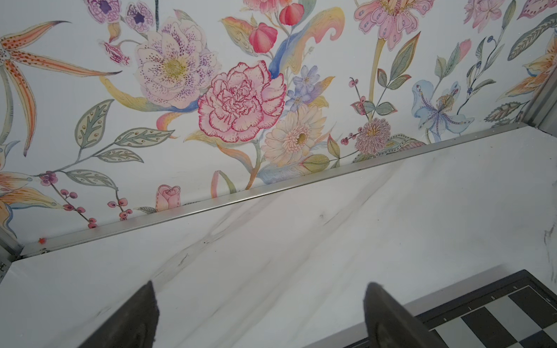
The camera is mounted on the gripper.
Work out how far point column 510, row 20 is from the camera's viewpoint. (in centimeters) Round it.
About 50 centimeters.
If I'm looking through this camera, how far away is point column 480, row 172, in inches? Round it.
About 20 inches.
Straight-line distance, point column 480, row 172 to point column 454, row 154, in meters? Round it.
About 0.06 meters.
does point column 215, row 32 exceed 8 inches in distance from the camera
Yes.
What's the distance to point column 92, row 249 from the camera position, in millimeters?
About 375 millimeters.
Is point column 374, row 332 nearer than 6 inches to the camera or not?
Yes.
